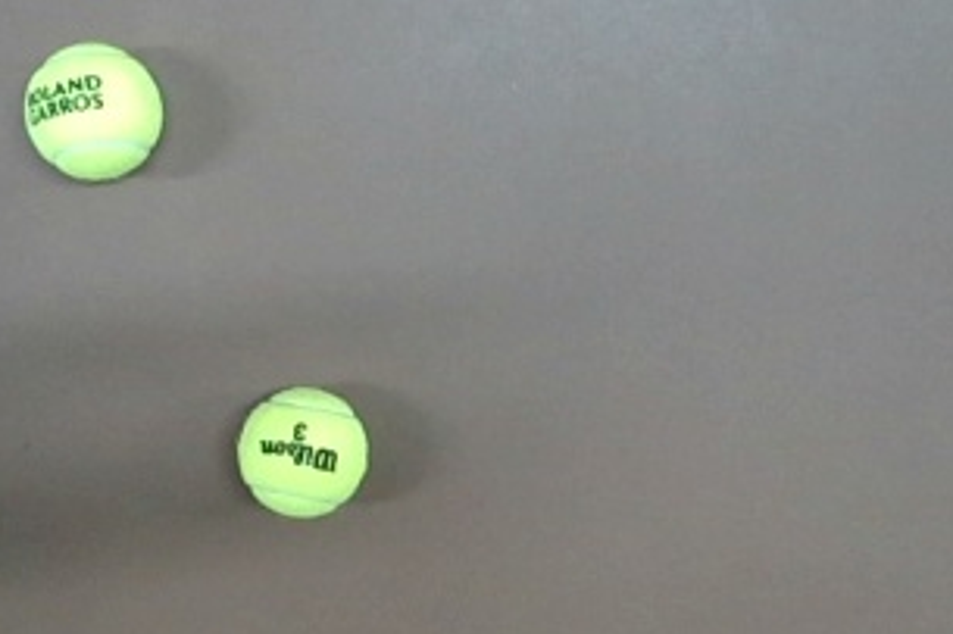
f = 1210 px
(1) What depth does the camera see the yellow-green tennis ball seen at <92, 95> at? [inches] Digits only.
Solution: 23.1
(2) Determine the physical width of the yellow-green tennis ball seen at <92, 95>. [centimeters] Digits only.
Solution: 6.5
